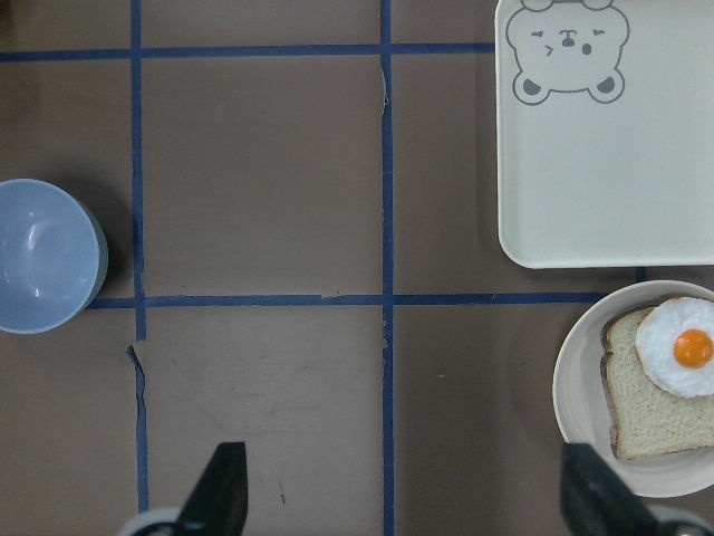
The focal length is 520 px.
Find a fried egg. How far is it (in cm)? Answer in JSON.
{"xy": [675, 335], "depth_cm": 44.7}
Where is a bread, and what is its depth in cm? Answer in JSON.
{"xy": [655, 423], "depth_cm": 46.1}
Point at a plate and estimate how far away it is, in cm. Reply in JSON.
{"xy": [671, 475], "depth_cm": 47.2}
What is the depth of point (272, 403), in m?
0.504
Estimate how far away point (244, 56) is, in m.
0.482
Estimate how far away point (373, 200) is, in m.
0.491
